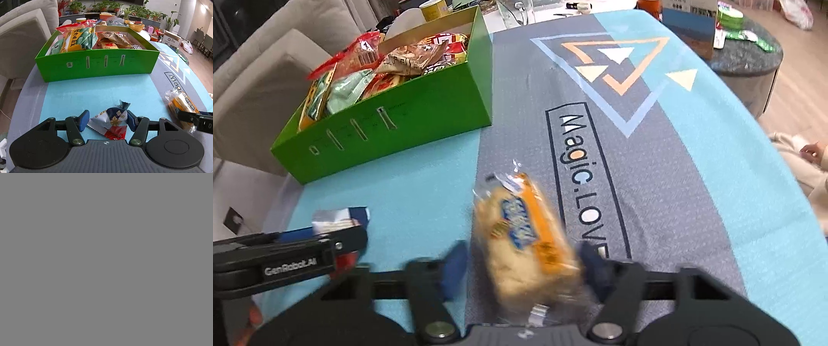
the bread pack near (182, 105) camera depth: 14.6 centimetres.
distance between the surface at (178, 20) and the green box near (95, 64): 392.0 centimetres.
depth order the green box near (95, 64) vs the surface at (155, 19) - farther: The surface at (155, 19).
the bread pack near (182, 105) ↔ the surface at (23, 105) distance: 31.8 centimetres.
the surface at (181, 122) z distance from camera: 14.6 centimetres.
